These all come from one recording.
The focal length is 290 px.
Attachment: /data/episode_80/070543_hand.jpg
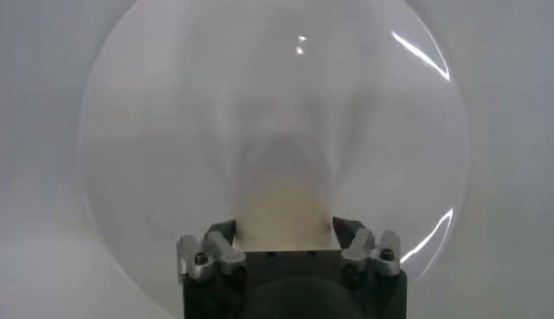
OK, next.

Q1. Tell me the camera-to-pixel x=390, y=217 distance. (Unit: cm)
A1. 26.1 cm

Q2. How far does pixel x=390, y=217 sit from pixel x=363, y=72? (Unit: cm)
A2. 13.5 cm

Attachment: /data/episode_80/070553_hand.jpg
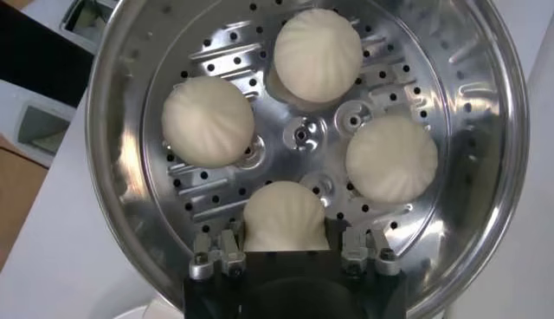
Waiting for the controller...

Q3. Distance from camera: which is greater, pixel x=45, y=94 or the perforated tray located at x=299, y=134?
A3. pixel x=45, y=94

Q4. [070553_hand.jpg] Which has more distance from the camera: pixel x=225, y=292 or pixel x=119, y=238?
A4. pixel x=119, y=238

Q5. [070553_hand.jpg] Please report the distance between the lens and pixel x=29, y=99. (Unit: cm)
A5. 87.3 cm

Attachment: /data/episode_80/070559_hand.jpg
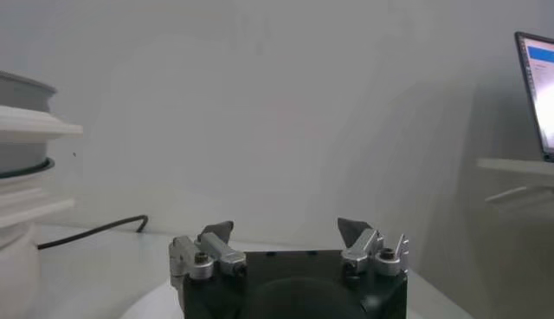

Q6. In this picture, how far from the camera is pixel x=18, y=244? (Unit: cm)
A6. 24.0 cm

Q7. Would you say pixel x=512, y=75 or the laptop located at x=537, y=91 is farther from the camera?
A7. pixel x=512, y=75

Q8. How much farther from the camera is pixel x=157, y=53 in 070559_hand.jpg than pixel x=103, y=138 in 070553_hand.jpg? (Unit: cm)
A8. 31.0 cm

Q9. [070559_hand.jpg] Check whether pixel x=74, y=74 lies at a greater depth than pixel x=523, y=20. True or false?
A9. false

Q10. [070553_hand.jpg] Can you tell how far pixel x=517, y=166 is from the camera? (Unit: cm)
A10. 19.5 cm

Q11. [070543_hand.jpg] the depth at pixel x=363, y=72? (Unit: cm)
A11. 26.1 cm

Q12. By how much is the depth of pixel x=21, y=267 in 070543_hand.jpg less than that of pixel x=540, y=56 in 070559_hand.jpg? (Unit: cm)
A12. 32.7 cm

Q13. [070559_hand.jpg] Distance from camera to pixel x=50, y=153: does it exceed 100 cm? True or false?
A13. false

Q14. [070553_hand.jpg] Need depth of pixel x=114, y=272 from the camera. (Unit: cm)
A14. 38.9 cm

